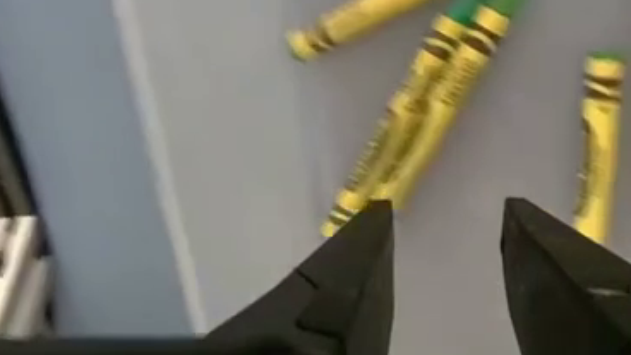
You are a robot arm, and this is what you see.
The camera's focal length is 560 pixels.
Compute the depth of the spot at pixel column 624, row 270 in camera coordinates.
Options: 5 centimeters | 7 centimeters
7 centimeters
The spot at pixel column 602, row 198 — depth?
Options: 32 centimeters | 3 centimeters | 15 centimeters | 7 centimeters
15 centimeters
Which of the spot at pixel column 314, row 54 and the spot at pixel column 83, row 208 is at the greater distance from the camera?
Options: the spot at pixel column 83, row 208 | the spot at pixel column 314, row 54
the spot at pixel column 83, row 208
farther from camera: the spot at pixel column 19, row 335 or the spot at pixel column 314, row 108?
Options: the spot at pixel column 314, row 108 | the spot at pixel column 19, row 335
the spot at pixel column 19, row 335
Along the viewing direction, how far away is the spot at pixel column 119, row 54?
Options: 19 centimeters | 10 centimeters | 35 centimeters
19 centimeters
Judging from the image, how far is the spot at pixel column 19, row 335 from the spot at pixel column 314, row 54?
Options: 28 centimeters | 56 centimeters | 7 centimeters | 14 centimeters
14 centimeters
